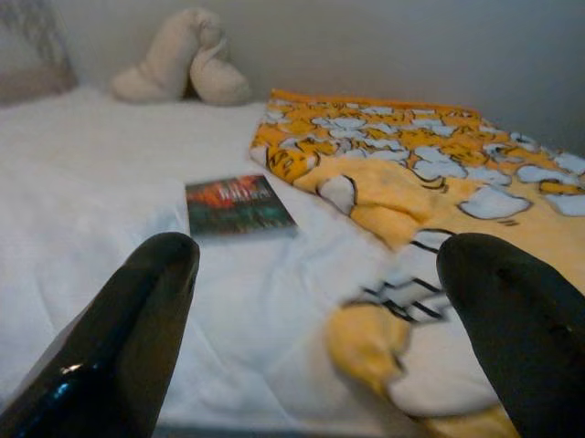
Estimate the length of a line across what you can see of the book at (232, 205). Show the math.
Actual size ≈ 13.9 cm
Endpoints: (187, 209), (281, 202)
Size in the image = √((281 − 187)² + (209 − 202)²) = 94 px
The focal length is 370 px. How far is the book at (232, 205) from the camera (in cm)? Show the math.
Depth = focal length × actual size / size in the image = 370 × 13.9 / 94 = 54.7 cm
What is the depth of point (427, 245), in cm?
40.7
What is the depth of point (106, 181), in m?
0.631
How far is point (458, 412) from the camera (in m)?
0.261
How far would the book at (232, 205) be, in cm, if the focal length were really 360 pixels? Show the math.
Depth = focal length × actual size / size in the image = 360 × 13.9 / 94 = 53.2 cm
